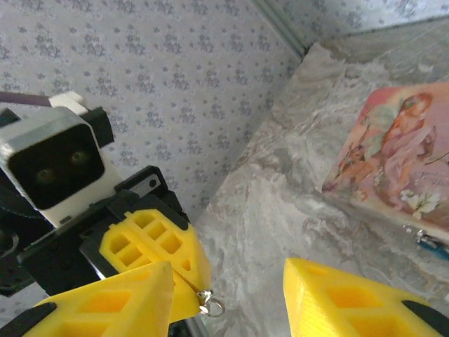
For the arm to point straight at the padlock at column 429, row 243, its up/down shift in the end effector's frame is 12.7 cm down.
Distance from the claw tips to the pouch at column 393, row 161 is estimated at 30.6 cm.
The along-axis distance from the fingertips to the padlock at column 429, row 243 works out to 15.7 cm.
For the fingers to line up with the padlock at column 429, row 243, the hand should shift 21.6 cm right.
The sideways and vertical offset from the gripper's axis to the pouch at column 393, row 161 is 19.7 cm right and 6.2 cm down.
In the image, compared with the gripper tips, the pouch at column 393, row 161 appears higher.
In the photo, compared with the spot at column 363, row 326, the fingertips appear higher.
